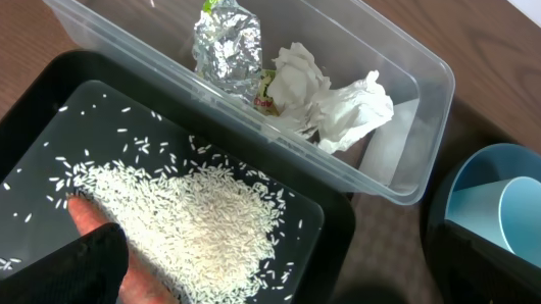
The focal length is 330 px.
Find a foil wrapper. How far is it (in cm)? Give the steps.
Position in the image: (228, 28)
Opposite edges: (196, 24), (262, 58)
Apparent size = √((262 - 196)² + (58 - 24)²) = 74 px
Real size ≈ 6.4 cm
Depth = focal length · real size / apparent size = 330 · 6.4 / 74 = 28.5 cm
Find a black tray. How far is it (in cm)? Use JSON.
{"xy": [83, 81], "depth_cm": 26.9}
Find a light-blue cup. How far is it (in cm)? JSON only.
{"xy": [493, 202], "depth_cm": 28.4}
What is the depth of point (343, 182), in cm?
26.2
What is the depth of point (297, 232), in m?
0.304
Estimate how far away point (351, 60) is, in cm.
31.8
